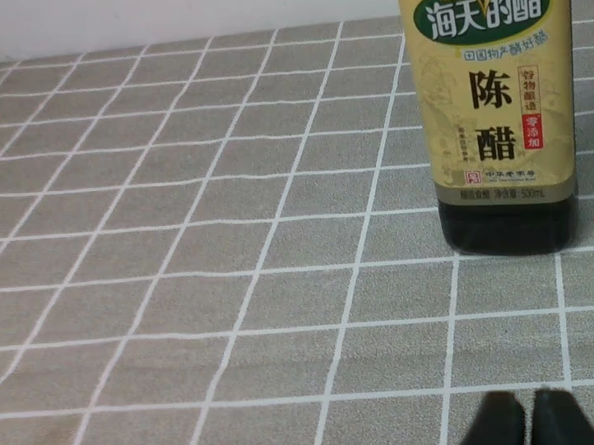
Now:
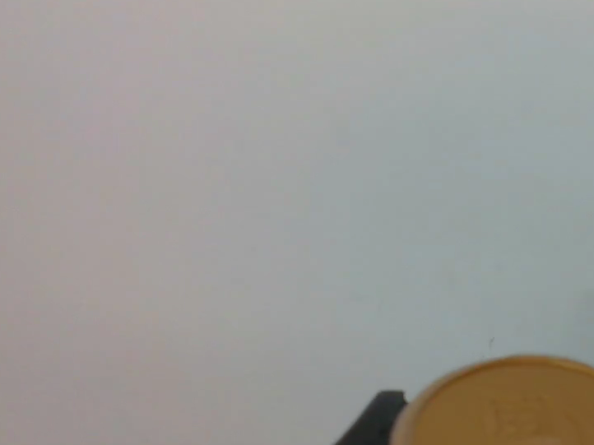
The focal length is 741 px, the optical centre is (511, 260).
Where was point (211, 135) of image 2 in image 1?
out of view
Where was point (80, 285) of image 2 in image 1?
out of view
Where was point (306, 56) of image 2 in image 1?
out of view
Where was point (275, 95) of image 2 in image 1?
out of view
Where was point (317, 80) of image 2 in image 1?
out of view
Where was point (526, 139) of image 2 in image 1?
out of view
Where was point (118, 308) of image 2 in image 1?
out of view
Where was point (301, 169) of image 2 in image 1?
out of view
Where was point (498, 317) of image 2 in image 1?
out of view
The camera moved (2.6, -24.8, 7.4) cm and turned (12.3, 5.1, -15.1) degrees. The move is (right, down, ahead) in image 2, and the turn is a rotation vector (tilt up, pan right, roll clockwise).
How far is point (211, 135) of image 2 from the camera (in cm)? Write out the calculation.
In image 1: out of view, so can't triangulate
Depth by eye ≈ 36.3 cm
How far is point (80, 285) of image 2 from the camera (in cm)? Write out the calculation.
In image 1: out of view, so can't triangulate
Depth by eye ≈ 40.6 cm
